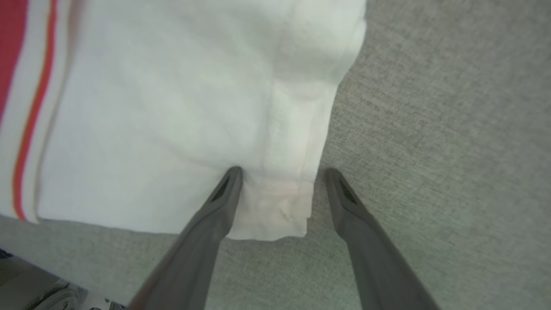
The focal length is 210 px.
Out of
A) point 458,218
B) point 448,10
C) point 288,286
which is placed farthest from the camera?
point 288,286

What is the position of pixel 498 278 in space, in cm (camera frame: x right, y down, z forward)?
(10.8, 6.0, 9.5)

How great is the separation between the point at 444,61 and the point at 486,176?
0.050m

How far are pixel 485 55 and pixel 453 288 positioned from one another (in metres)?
0.103

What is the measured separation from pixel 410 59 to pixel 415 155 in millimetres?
35

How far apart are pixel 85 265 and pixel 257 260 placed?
0.099 m

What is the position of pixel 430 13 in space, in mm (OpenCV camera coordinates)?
(52, -47, 68)

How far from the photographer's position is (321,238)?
0.326ft

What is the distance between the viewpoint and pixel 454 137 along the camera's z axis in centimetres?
7.8

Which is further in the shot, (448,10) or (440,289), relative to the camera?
(440,289)

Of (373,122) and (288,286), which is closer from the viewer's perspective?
(373,122)

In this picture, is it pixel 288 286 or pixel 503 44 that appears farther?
pixel 288 286

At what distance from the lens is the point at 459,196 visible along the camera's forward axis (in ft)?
0.278

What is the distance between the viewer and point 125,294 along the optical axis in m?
0.115

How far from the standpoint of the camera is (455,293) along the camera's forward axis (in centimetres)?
9.8

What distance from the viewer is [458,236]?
0.090 m

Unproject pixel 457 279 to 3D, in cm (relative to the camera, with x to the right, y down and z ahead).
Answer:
(8.6, 5.9, 9.5)

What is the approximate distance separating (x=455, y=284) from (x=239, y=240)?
10.6 cm

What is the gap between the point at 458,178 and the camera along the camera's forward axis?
8.3 cm

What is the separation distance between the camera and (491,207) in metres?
0.086

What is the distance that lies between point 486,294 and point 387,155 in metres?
0.093

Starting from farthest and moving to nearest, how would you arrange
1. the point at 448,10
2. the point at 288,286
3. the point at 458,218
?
the point at 288,286, the point at 458,218, the point at 448,10

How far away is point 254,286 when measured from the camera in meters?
0.109
